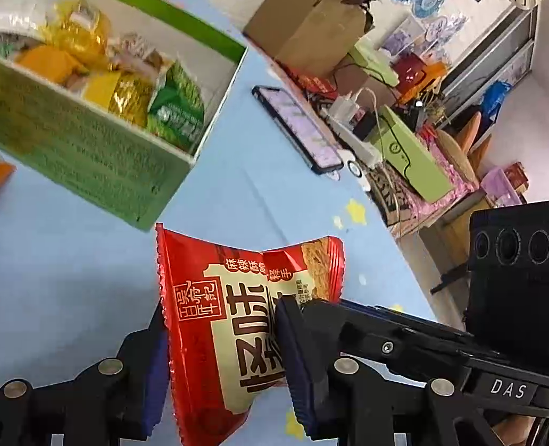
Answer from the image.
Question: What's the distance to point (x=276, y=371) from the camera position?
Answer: 11.7 cm

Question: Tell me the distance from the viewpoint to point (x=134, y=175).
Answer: 16.1 cm

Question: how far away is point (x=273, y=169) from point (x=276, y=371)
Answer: 23.5 cm

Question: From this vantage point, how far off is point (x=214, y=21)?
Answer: 47.9 cm

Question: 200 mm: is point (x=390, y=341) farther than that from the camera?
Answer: no

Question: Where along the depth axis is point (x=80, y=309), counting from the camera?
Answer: 14.4 cm

